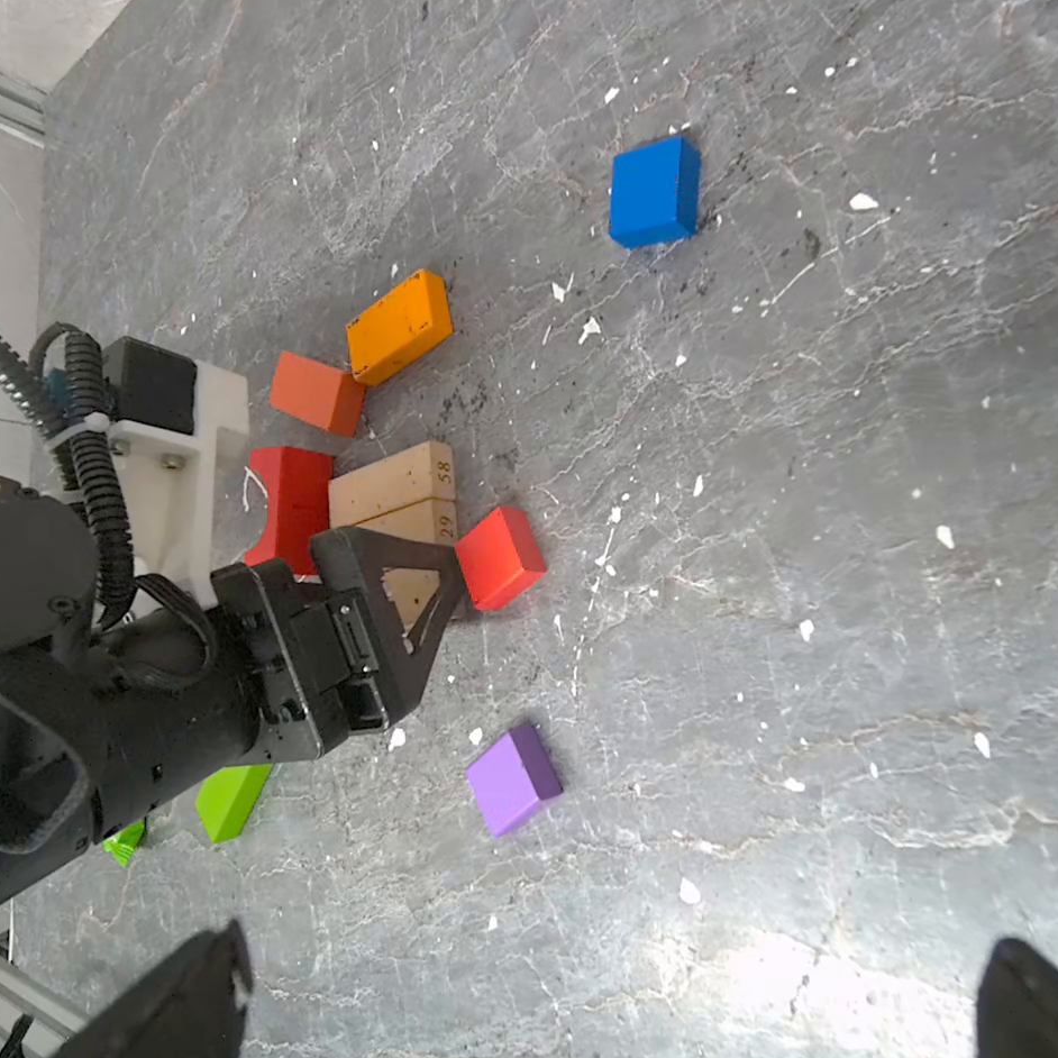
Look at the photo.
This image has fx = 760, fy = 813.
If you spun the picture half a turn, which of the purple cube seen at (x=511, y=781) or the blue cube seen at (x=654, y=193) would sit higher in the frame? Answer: The purple cube
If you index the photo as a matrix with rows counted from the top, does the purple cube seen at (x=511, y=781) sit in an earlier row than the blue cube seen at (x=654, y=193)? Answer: No
